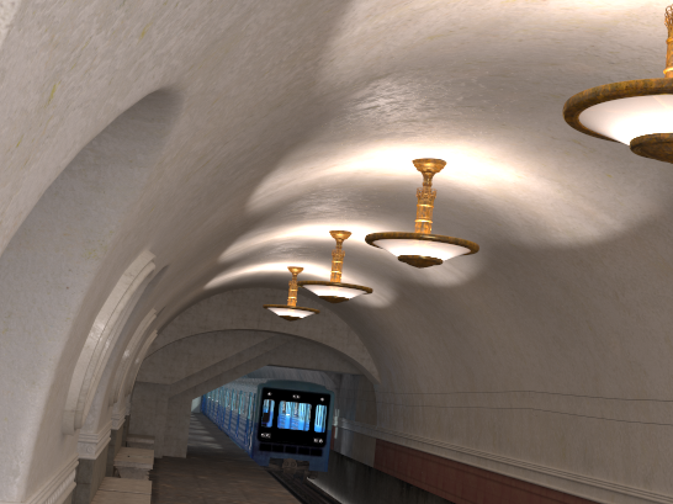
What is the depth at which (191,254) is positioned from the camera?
10.9m

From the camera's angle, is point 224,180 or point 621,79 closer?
point 621,79

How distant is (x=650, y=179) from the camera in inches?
329

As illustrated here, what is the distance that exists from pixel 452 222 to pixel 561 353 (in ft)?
7.08

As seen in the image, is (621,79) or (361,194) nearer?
(621,79)

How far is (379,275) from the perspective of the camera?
57.2 ft

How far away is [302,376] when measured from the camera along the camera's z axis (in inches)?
1451

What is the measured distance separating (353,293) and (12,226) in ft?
38.6

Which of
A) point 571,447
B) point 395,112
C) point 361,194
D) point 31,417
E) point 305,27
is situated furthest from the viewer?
point 571,447

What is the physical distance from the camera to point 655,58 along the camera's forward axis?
6.43 metres

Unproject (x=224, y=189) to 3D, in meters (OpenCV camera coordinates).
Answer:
(-0.80, -0.45, 7.79)

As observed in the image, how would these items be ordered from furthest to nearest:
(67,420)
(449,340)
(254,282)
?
(254,282)
(449,340)
(67,420)

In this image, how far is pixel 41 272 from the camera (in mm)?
4830

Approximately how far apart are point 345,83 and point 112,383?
6.67m

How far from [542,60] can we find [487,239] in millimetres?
5617

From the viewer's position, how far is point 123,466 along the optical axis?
16.7m

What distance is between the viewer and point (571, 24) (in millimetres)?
6038

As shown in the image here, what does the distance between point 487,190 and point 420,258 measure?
4.49ft

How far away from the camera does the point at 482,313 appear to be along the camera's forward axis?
1492 centimetres

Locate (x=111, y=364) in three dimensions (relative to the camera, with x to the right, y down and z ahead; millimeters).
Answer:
(-2259, 1126, 10859)

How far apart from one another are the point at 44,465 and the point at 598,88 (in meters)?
3.40

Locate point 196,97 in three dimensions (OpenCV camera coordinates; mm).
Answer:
(-524, -576, 4091)

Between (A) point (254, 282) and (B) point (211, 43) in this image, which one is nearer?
(B) point (211, 43)
